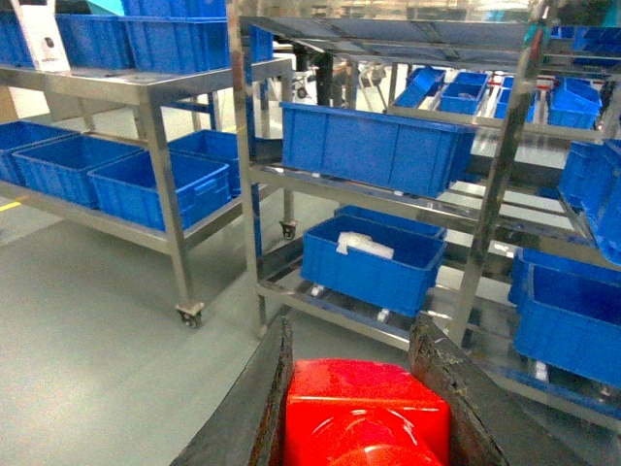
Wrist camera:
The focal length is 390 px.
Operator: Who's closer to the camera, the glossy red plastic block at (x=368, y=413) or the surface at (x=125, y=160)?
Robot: The glossy red plastic block at (x=368, y=413) sits closer.
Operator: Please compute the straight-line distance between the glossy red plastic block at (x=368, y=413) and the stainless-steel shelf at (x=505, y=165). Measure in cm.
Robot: About 82.2 cm, straight-line.
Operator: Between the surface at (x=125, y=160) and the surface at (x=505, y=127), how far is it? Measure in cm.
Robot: Straight line: 142.3 cm.
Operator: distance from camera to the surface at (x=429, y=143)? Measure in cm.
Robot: Roughly 89.4 cm from the viewpoint.
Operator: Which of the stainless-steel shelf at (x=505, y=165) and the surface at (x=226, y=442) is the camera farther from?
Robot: The stainless-steel shelf at (x=505, y=165) lies farther out.
